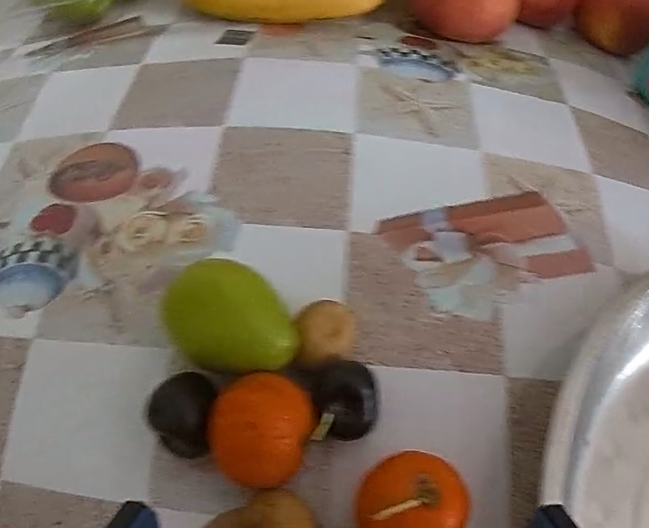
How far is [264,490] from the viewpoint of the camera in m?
0.144

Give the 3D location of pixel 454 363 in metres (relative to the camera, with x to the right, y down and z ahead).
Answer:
(0.051, 0.038, 0.187)

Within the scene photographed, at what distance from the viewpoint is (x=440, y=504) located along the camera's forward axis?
0.131 metres

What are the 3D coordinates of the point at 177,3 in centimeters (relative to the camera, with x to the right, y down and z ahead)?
(-11.1, -20.6, 33.6)

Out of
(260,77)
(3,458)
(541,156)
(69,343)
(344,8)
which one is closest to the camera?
(3,458)

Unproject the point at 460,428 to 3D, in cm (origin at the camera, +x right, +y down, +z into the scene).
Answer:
(5.1, 6.0, 17.3)

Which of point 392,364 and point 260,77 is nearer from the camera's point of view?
point 392,364

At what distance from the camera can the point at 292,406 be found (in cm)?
14.7

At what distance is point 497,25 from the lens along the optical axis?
0.945 feet

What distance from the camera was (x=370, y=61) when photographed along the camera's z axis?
28.6cm

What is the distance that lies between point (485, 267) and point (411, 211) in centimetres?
4.2

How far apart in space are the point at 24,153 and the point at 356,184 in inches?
7.46

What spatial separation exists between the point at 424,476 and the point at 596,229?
0.541 feet

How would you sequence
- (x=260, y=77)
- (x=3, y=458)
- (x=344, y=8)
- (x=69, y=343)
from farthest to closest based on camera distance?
1. (x=344, y=8)
2. (x=260, y=77)
3. (x=69, y=343)
4. (x=3, y=458)

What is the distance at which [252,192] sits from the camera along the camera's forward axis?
0.748 ft

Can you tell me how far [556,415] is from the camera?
0.471 ft

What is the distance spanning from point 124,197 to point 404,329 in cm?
14.5

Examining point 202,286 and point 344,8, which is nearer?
point 202,286

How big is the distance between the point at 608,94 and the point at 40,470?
396 millimetres

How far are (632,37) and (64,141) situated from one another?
406mm

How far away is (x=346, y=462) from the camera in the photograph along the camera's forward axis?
0.165 metres

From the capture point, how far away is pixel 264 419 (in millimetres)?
141

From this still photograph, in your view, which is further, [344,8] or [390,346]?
[344,8]
